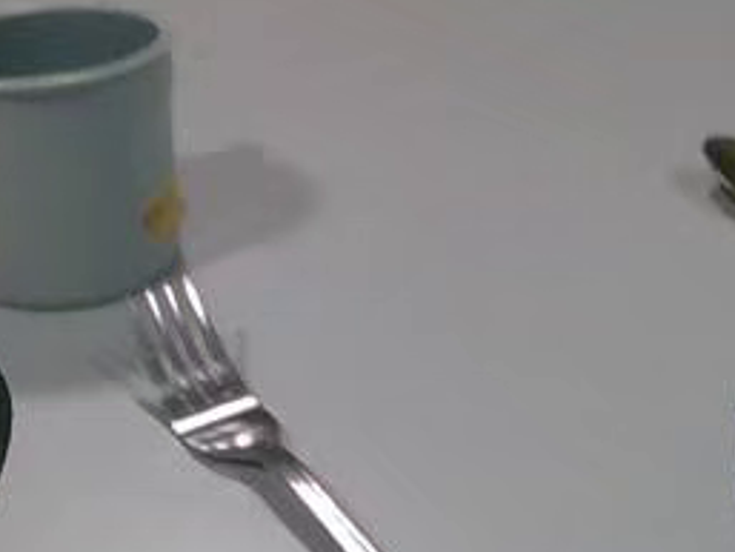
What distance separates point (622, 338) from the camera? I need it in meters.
It's roughly 0.358 m from the lens.

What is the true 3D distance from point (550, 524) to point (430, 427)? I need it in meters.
About 0.047 m apart.

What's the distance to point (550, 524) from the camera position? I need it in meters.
Estimated at 0.289 m.

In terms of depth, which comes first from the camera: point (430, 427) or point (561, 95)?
It's point (430, 427).

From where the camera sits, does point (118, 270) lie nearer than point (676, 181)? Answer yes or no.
yes

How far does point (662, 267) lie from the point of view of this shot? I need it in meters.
Maybe 0.394 m.

